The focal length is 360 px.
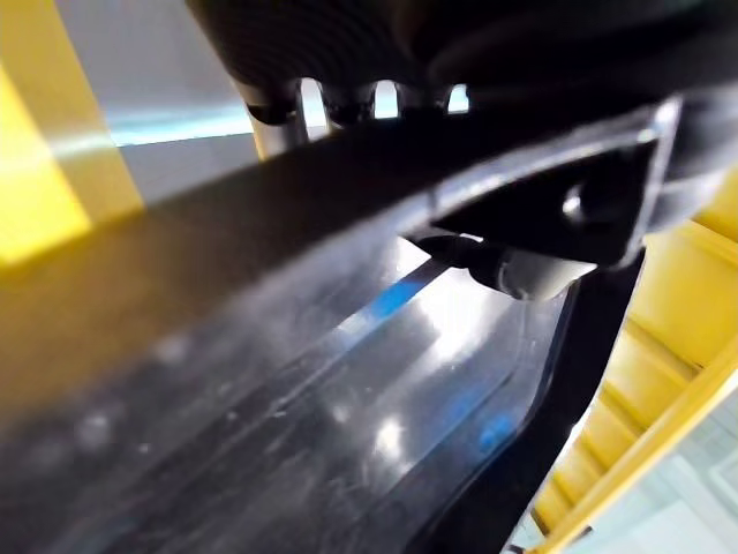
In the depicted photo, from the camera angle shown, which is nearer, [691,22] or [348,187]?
[691,22]

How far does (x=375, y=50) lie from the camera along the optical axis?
52 mm

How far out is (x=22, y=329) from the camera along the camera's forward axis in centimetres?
4.8

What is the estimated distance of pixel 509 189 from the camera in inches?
2.49

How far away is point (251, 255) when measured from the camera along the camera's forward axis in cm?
5.2

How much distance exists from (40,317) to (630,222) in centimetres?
8.8

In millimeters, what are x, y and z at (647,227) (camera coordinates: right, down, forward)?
(46, -13, 62)

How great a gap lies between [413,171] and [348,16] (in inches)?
0.87

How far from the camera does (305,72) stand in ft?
0.200

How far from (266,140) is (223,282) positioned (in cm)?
7.7

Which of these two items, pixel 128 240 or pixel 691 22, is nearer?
pixel 691 22

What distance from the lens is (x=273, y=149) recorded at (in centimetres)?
11.1

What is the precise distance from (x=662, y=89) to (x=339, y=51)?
0.043 m

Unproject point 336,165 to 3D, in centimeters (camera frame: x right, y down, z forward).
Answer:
(-0.7, -2.3, 6.1)

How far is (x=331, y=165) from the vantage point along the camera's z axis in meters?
0.062

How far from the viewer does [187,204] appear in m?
0.061

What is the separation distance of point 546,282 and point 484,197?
36 millimetres

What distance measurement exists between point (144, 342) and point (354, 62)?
0.051 metres

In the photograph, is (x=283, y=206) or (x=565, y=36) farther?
(x=283, y=206)

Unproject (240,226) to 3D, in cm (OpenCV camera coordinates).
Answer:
(-2.2, -1.2, 5.6)

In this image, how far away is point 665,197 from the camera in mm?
54
